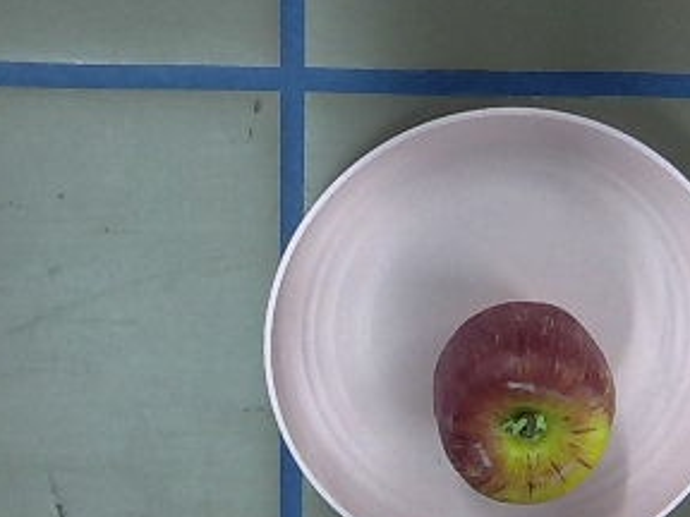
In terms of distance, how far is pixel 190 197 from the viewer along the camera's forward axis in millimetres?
471

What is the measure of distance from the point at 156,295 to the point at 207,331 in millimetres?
27

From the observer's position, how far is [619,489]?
0.480m

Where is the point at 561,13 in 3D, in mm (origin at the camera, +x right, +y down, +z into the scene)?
(89, -100, 445)

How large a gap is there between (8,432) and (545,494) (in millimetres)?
237

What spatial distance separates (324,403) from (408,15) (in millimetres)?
169

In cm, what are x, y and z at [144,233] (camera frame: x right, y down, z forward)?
(-8.5, -1.1, 47.6)

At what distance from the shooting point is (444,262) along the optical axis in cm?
46.9

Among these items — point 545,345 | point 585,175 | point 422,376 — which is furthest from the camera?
point 422,376

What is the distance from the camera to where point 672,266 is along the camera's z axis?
46.0 centimetres

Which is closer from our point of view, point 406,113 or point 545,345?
point 545,345

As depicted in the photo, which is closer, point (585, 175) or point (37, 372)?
point (585, 175)

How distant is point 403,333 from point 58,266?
150mm

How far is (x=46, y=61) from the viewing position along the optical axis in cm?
45.8

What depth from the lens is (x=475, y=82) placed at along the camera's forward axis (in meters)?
0.454

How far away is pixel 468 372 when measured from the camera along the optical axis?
42.2 centimetres

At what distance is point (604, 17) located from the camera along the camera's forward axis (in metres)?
0.445

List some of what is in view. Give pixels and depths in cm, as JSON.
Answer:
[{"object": "apple", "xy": [528, 403], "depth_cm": 41.2}, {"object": "plate", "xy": [394, 321], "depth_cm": 47.7}]
